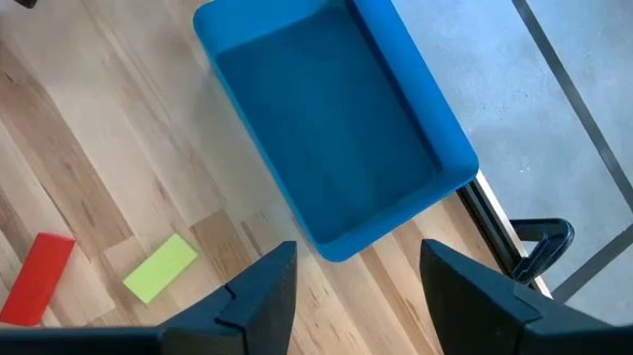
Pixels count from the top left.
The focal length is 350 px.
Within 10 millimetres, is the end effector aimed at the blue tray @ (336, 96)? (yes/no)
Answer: No
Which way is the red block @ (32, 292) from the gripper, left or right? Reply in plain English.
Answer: Horizontally, the red block @ (32, 292) is offset from the gripper to the left.
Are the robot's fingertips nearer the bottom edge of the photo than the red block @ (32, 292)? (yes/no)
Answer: No.
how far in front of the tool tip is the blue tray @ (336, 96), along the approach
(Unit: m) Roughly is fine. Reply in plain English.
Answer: The blue tray @ (336, 96) lies ahead of the gripper tips, along the gripper axis, by 0.31 metres.
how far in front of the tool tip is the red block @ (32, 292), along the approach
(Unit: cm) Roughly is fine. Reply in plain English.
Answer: The fingertips would come level with the red block @ (32, 292) after a forward move of 15 centimetres.
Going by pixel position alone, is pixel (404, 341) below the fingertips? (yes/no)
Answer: Yes.
